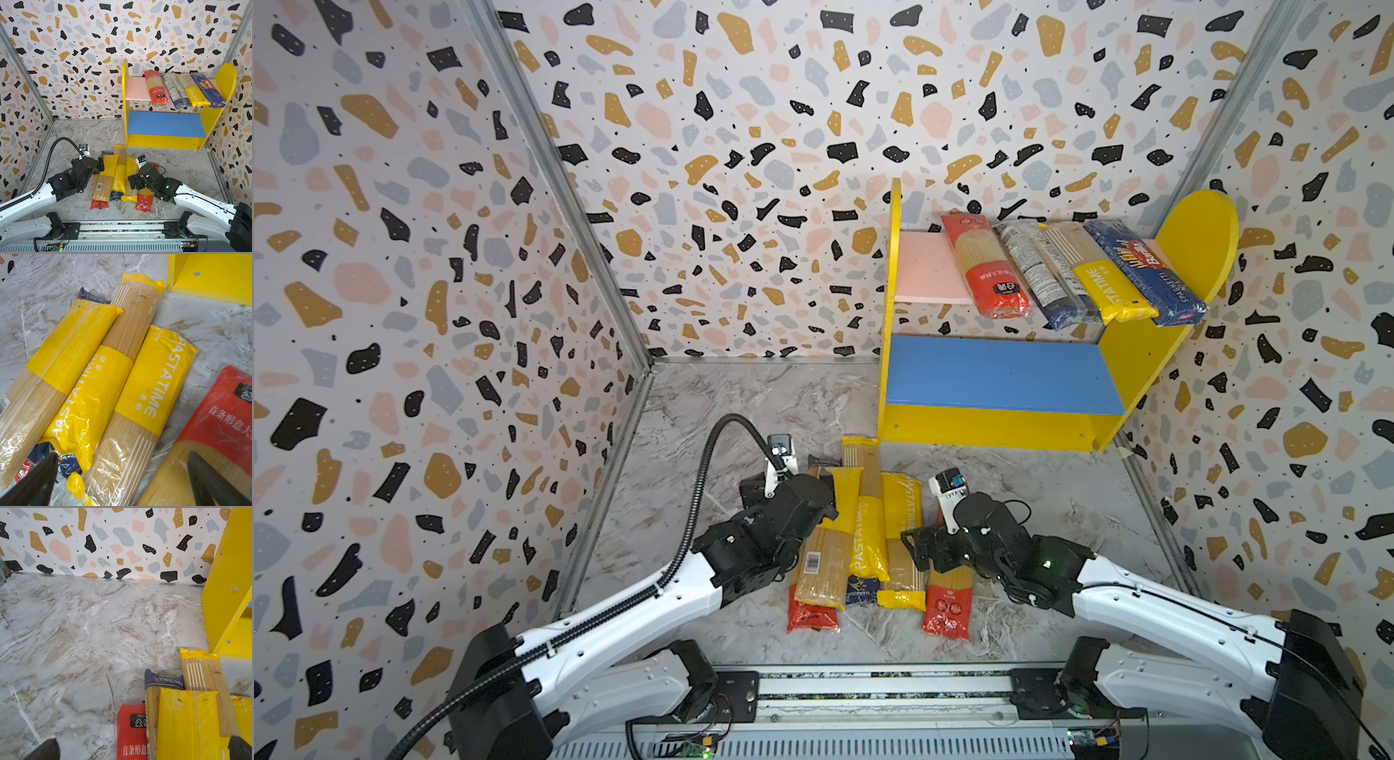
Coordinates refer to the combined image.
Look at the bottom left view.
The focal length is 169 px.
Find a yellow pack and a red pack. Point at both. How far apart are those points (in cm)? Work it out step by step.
Yellow pack: pixel (186, 742), depth: about 21.3 cm
Red pack: pixel (131, 745), depth: about 24.8 cm
Offset across the image: about 7.5 cm
Depth offset = 24.8 - 21.3 = 3.5 cm
Distance = sqrt(offset across the image^2 + depth offset^2) = sqrt(7.5^2 + 3.5^2) = 8.3 cm
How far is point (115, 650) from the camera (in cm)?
38.1
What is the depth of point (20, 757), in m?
0.259
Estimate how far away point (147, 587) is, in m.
0.521
